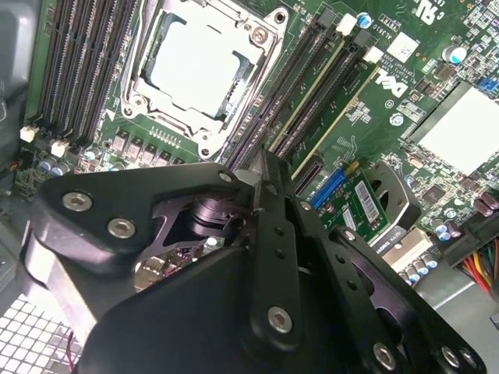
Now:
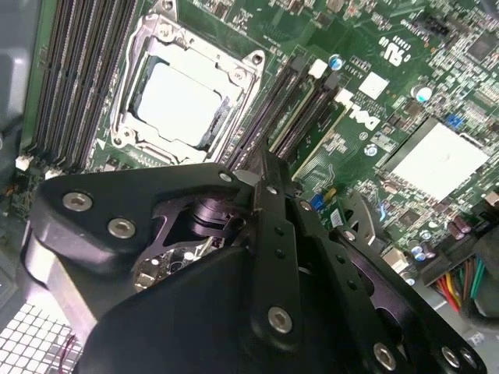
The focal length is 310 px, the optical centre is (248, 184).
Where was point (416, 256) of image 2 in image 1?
[440, 236]
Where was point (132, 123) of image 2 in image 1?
[145, 90]
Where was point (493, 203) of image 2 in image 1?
out of view
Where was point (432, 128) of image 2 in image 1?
[463, 94]
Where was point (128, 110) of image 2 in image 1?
[140, 76]
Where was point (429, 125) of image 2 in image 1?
[461, 91]
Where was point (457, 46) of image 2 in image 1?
[495, 1]
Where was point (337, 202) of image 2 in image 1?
[362, 173]
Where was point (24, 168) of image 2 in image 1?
[29, 140]
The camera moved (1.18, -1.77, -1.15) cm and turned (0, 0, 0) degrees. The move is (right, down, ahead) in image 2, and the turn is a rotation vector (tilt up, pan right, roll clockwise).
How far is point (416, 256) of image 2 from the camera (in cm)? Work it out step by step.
Same point in image 1: (440, 236)
Lens distortion: small
Without the rotation = (440, 236) rotated by (0, 0, 0) degrees = (440, 236)
Shift in x = 440 − 416 = 24 px
Pixels from centre = 440 − 248 = 192 px
Depth = (focal length × move right − pixels from centre × move ahead) ÷ shift = (310 × 1.18 − 192 × (-1.15)) ÷ 24 = (365.8 − (-220.8)) ÷ 24 = 586.6 ÷ 24 = 24.4 cm
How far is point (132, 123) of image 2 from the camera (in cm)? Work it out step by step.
Same point in image 1: (145, 90)
Lens distortion: small
Without the rotation = (145, 90) rotated by (0, 0, 0) degrees = (145, 90)
Shift in y = 90 − 123 = -33 px
Pixels from centre = 90 − 184 = -94 px
Depth = (focal length × move down − pixels from centre × move ahead) ÷ shift = (310 × (-1.77) − (-94) × (-1.15)) ÷ (-33) = (-548.7 − 108.1) ÷ (-33) = -656.8 ÷ (-33) = 19.9 cm
